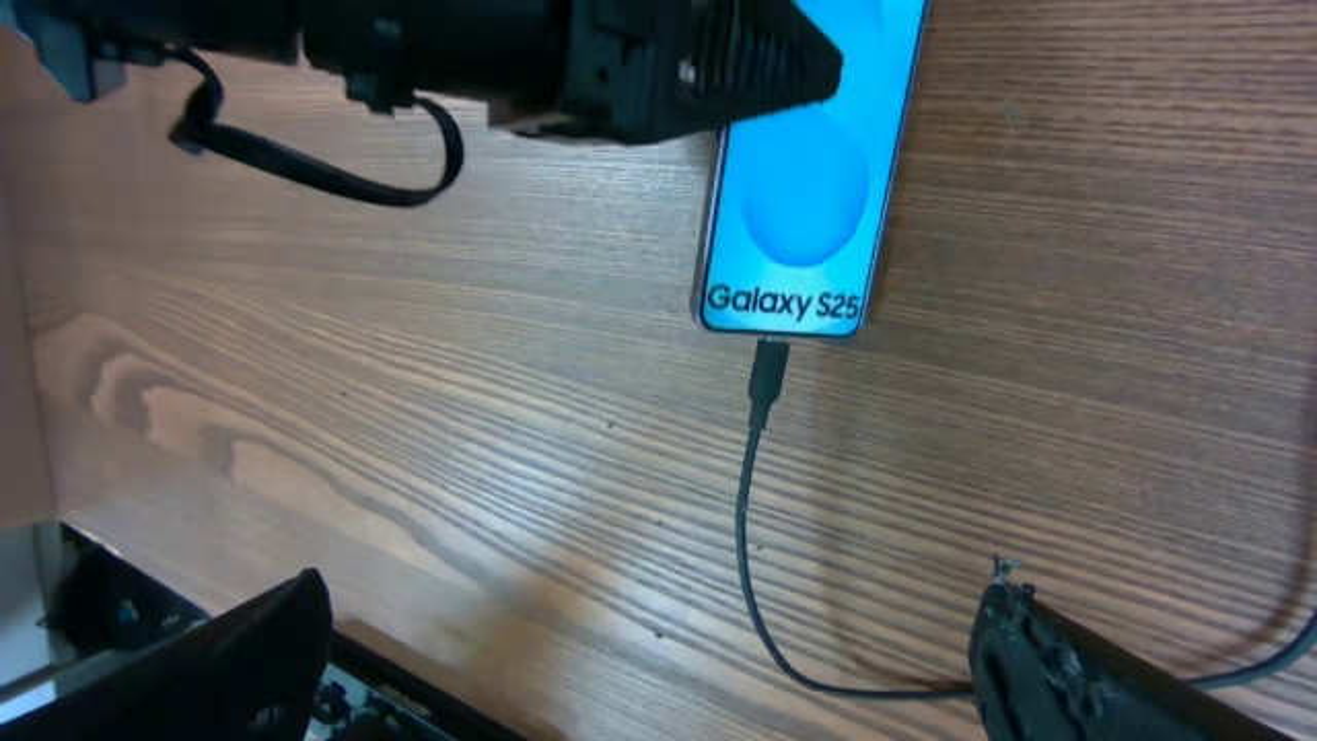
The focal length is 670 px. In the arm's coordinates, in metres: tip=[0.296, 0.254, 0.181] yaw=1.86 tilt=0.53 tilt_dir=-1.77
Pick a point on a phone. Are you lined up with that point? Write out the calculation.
Phone: pixel (807, 157)
Where the gripper would land: (880, 378)
Offset right in the image: about -0.024 m
Offset up in the image: about 0.081 m
Image right, in the arm's axes = (cos(yaw), sin(yaw)) = (cos(1.86), sin(1.86)) = (-0.285, 0.958)
Image up, in the arm's axes = (-sin(yaw), cos(yaw)) = (-0.958, -0.285)
Move = offset right * image right + offset up * image up = -0.024 * (-0.285, 0.958) + 0.081 * (-0.958, -0.285) = (-0.071, -0.046) m
Target = tip + move = (0.296, 0.254) + (-0.071, -0.046) = (0.225, 0.208) m
Length of the move = sqrt((-0.071)^2 + (-0.046)^2) = 0.085 m
Lined up (within 0.02 m)? 0.085 >= 0.02, so no
